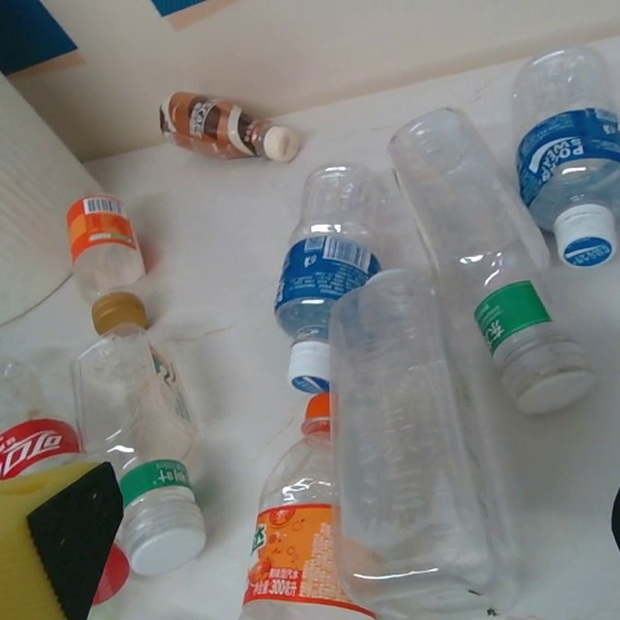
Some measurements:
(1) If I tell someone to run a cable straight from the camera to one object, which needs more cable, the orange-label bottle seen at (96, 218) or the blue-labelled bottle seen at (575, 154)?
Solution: the orange-label bottle
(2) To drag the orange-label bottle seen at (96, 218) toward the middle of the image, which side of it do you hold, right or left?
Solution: right
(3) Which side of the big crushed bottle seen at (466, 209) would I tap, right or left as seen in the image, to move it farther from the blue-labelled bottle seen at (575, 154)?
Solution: right
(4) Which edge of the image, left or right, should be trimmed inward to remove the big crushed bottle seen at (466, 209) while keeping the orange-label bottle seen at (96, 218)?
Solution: right
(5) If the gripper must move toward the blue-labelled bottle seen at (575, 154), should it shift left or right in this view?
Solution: right
